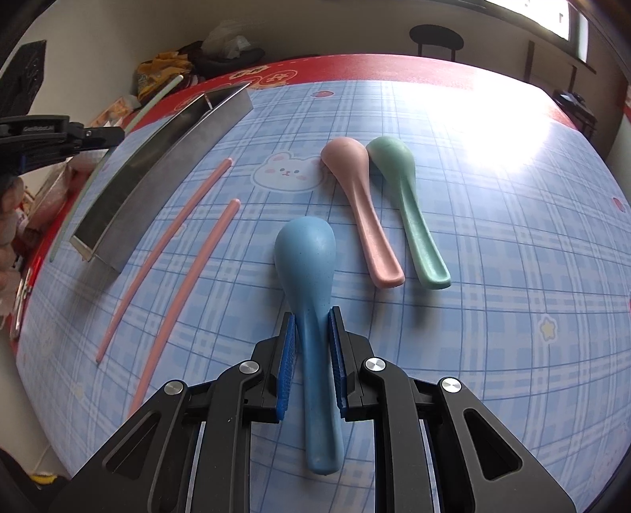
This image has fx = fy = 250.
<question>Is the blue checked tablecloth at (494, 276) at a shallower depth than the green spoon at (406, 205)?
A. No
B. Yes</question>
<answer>B</answer>
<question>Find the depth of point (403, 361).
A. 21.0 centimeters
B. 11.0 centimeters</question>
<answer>B</answer>
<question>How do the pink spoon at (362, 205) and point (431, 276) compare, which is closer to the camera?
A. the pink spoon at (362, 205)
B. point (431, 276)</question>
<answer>B</answer>
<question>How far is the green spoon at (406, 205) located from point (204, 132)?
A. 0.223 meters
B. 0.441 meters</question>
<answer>A</answer>
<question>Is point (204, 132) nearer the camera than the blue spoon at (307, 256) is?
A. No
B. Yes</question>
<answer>A</answer>
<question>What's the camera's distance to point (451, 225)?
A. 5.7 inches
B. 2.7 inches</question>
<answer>A</answer>
